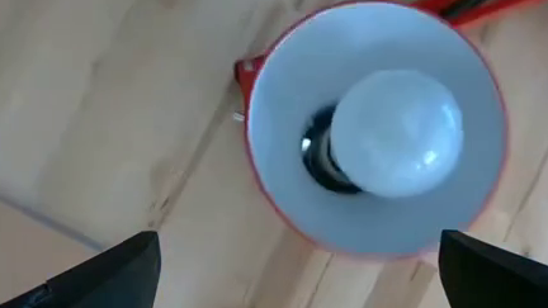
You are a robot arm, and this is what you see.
If you measured from the camera, would the point at (203, 8) or the lightbulb at (397, 132) be closer? -> the lightbulb at (397, 132)
What distance separates the point at (491, 107) from the lightbulb at (397, 132)? -> 56mm
how far apart the point at (397, 96) and the point at (457, 213) -> 65mm
Compare the depth of the point at (365, 287) and the point at (457, 213). Which is farther? -> the point at (365, 287)
What's the distance to the point at (34, 167) from the camera position? -> 290mm
Which one is less deep in the scene, the point at (491, 107) or the point at (283, 290)? -> the point at (491, 107)
How far into the scene is the point at (397, 96), counting from the camera? -> 186mm
